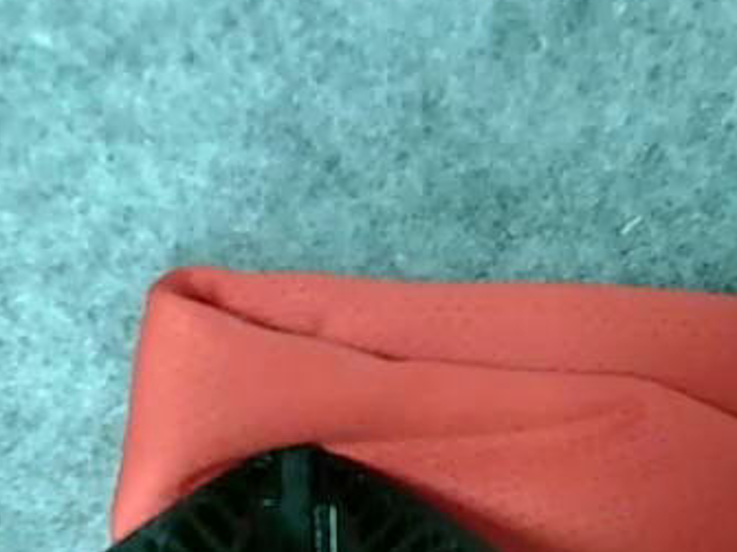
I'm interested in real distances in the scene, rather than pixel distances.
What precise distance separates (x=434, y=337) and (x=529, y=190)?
0.068 feet

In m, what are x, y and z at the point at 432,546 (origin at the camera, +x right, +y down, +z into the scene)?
(0.007, 0.028, 0.105)

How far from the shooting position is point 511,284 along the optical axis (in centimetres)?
11.9

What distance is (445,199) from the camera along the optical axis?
118 millimetres

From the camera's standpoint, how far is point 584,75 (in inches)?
4.59

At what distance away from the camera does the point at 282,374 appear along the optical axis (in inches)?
4.54

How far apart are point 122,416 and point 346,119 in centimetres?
4.5

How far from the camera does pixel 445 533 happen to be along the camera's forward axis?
0.106 m

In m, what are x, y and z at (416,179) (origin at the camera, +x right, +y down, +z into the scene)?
(0.006, -0.011, 0.117)

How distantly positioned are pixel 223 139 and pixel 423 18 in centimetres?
2.6

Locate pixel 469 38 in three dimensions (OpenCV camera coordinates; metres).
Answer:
(0.011, -0.027, 0.114)

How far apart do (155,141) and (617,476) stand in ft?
0.218

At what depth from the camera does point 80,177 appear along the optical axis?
4.41 inches

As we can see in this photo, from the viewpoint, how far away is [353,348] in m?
0.116

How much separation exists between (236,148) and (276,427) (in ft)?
0.108

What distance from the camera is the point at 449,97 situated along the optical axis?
0.115 meters

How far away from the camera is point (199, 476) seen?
11.8cm

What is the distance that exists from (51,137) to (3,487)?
0.044m
